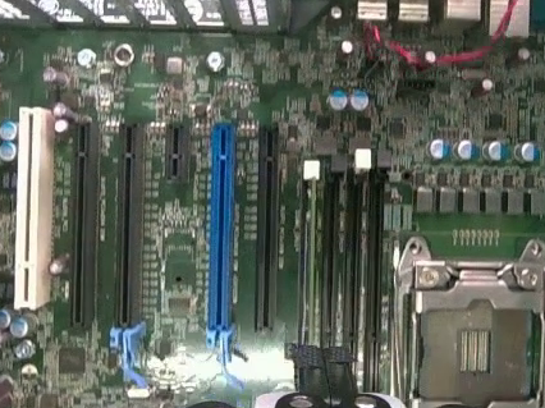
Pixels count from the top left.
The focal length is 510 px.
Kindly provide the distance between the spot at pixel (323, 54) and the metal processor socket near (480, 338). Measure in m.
0.149 m.
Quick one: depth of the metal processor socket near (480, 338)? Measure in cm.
22.9 cm.
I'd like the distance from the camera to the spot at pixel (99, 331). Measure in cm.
23.6 cm.
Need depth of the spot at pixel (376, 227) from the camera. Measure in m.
0.229 m.
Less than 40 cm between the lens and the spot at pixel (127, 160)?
Yes.
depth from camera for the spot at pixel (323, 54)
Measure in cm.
22.8 cm.
